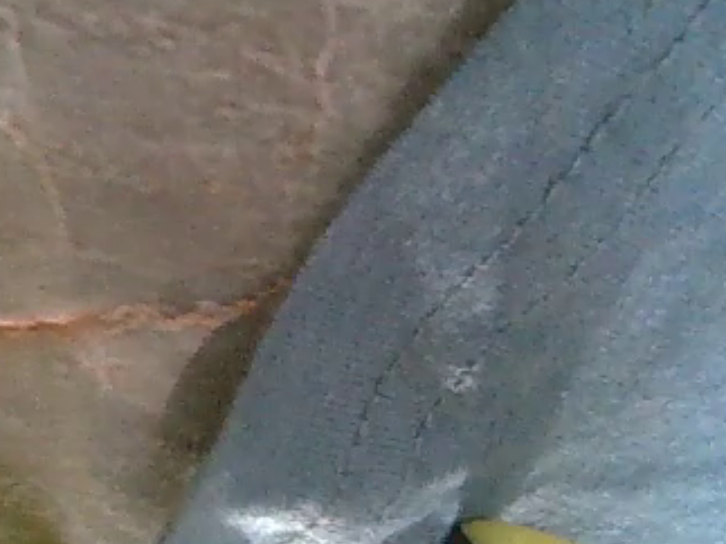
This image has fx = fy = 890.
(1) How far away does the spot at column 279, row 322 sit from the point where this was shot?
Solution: 76 millimeters
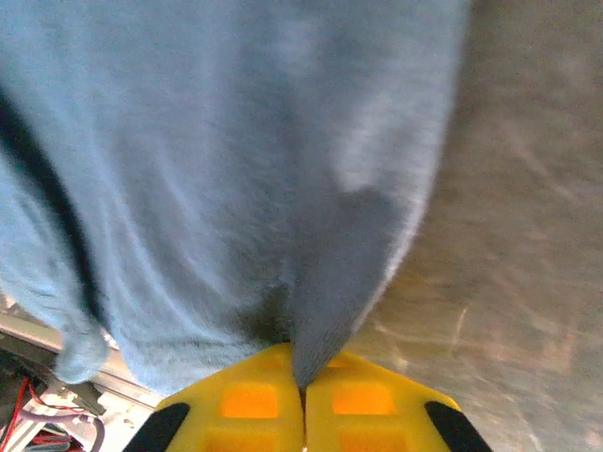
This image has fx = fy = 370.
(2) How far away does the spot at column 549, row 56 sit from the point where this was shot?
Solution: 36 millimeters
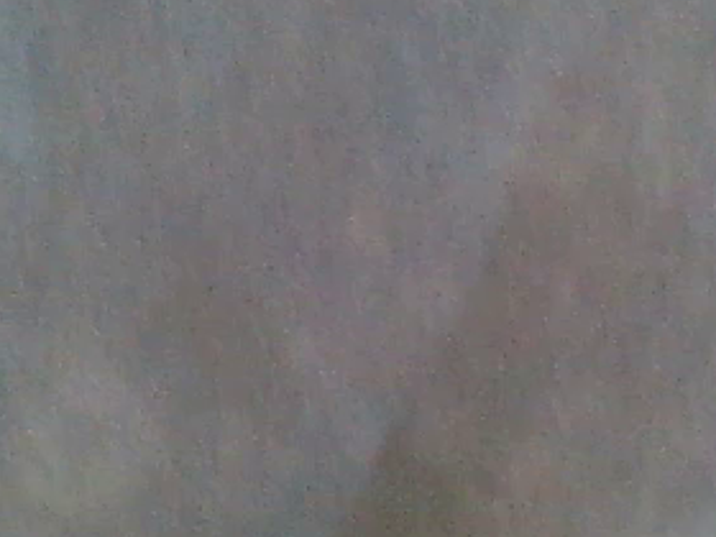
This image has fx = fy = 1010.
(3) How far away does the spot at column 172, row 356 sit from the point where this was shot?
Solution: 86 millimeters
